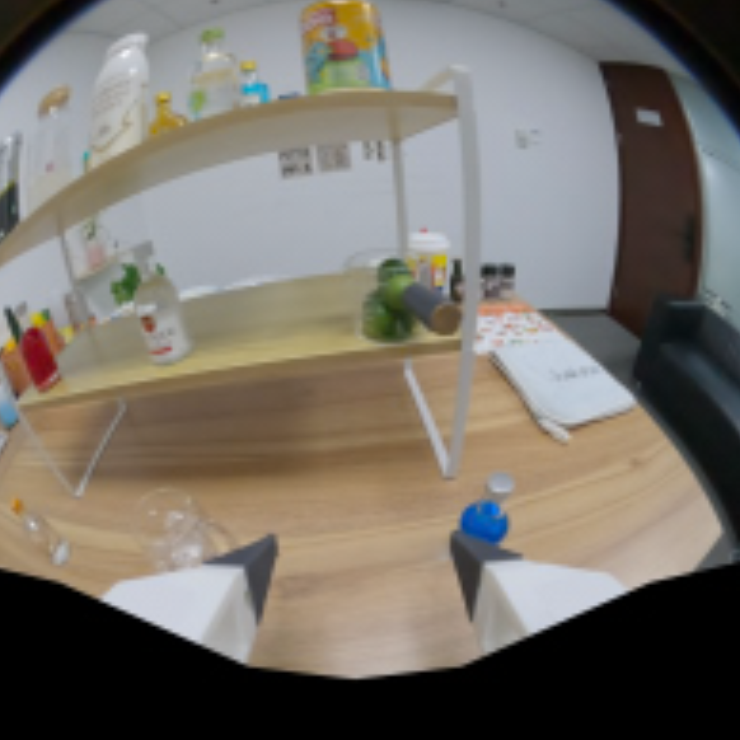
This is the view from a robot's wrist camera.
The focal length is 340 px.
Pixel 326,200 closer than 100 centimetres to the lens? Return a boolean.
False
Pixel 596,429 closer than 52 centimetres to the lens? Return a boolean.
True
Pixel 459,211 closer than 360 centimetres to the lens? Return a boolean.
True
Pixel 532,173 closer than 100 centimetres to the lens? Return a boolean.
False
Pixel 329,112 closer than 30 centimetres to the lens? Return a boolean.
True
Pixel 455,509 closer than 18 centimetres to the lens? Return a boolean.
False
